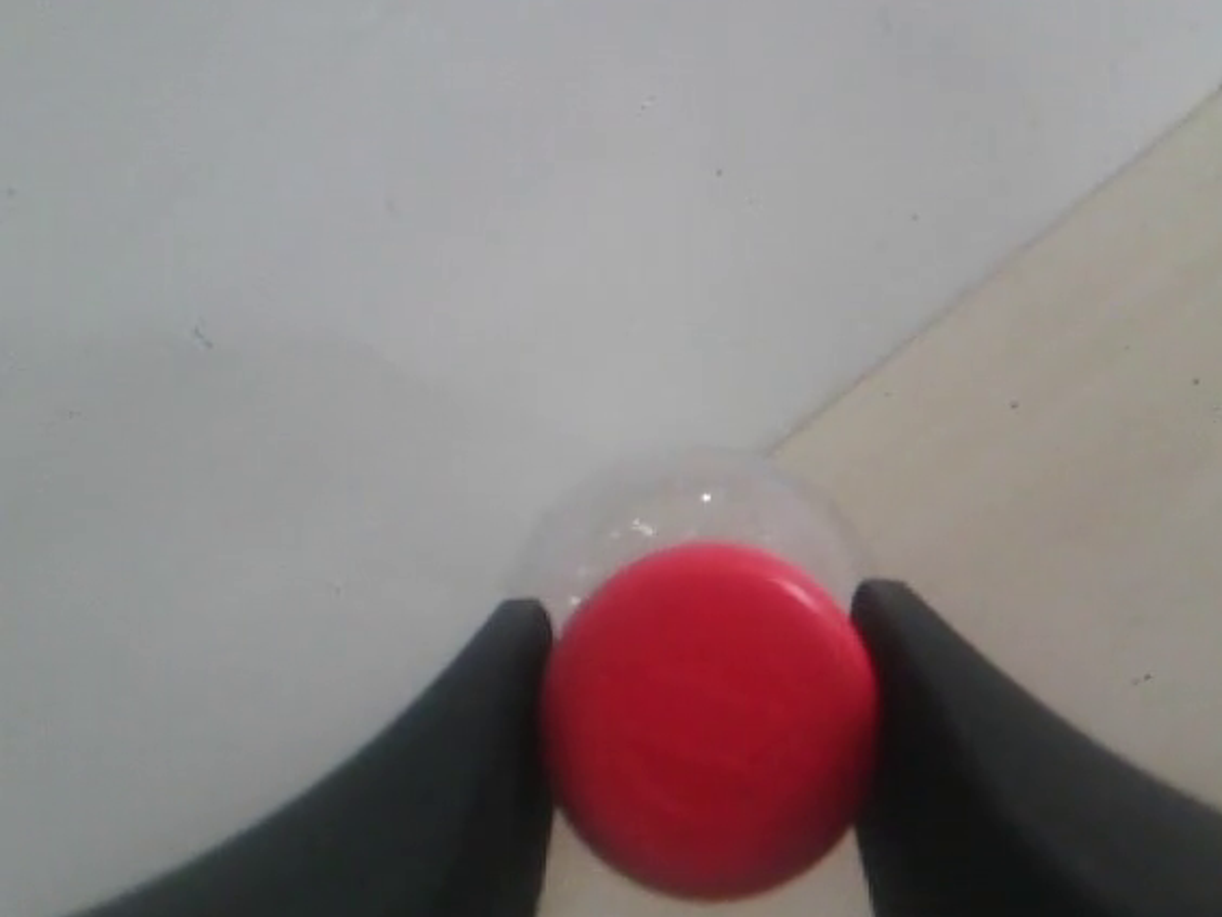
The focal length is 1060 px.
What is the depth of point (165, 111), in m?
0.253
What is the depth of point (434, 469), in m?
0.347
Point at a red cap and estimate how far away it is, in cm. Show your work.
Pixel: (709, 681)
Opposite edges: (709, 545), (709, 896)
Size in pixels = 896 - 545 = 351 px
Real size ≈ 3.5 cm
Distance from the camera = focal length × real size / size in pixels = 1060 × 3.5 / 351 = 10.6 cm
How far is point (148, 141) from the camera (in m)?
0.256
